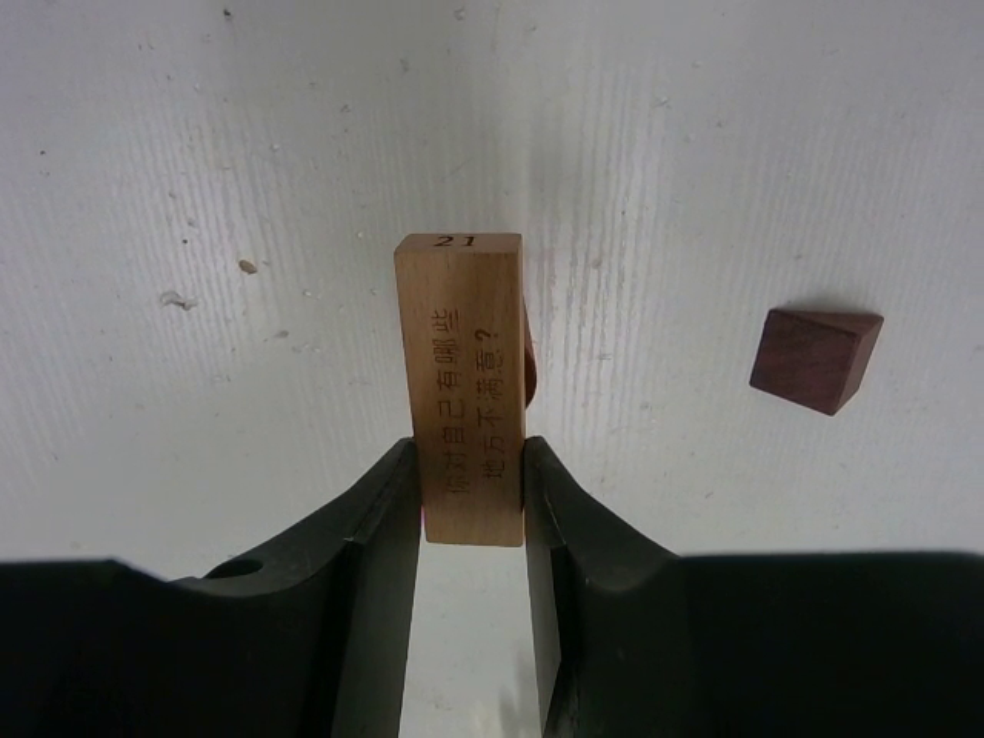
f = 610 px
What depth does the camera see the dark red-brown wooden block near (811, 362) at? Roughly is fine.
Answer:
8 in or so.
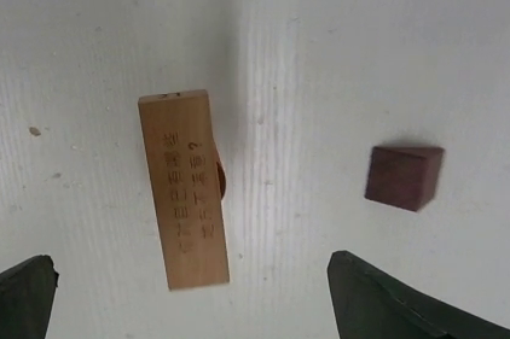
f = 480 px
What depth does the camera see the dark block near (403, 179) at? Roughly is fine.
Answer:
10 in or so.
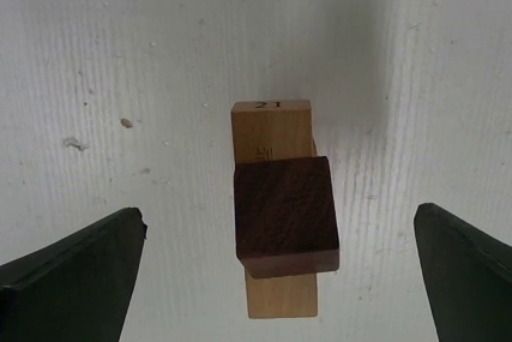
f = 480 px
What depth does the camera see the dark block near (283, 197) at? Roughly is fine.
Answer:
6 in or so.
